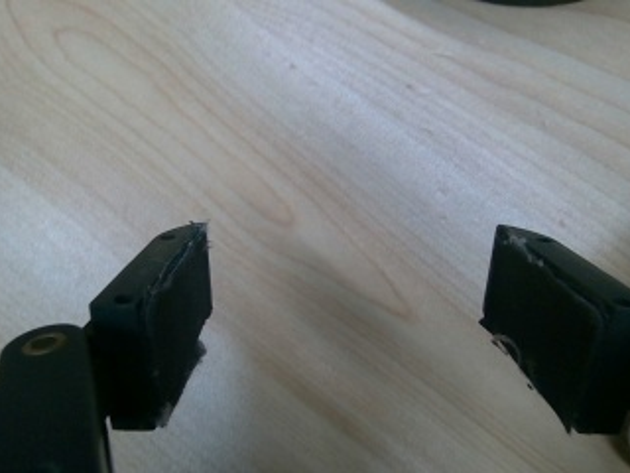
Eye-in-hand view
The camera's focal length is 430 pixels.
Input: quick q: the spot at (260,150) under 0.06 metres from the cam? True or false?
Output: false
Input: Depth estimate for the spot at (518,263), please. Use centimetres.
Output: 8.6
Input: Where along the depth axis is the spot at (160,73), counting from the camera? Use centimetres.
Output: 14.4
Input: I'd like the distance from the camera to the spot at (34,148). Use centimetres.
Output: 14.0
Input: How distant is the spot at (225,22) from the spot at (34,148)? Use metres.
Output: 0.077
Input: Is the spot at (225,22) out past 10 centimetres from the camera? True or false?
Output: true
